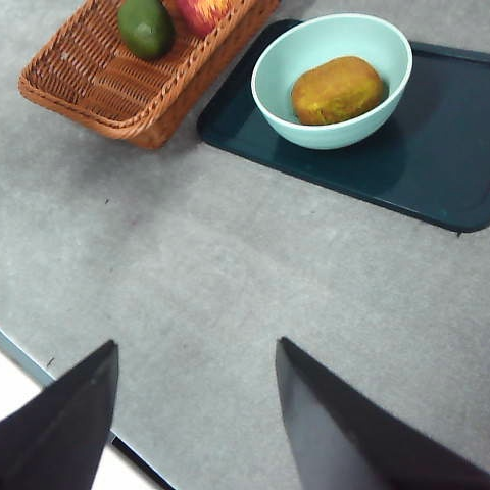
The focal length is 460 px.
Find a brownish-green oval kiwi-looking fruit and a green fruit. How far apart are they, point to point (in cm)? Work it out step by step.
Brownish-green oval kiwi-looking fruit: at (337, 91), depth ≈ 36.1 cm
Green fruit: at (147, 27), depth ≈ 47.3 cm
Offset in the image plane ≈ 19.0 cm
Depth offset = 47.3 − 36.1 = 11.2 cm
Distance = √(offset in the image plane² + depth offset²) = √(19.0² + 11.2²) = 22.1 cm
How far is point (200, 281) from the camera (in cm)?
37.4
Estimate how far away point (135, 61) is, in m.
0.527
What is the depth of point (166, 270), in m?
0.389
